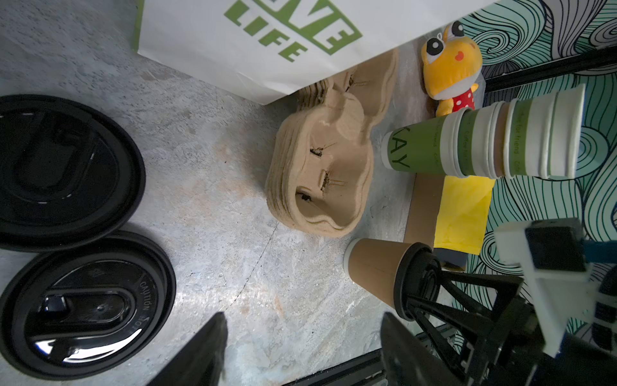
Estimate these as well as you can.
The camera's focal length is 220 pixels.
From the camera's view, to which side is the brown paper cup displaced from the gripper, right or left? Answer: right
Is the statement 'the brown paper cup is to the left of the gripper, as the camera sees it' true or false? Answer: false
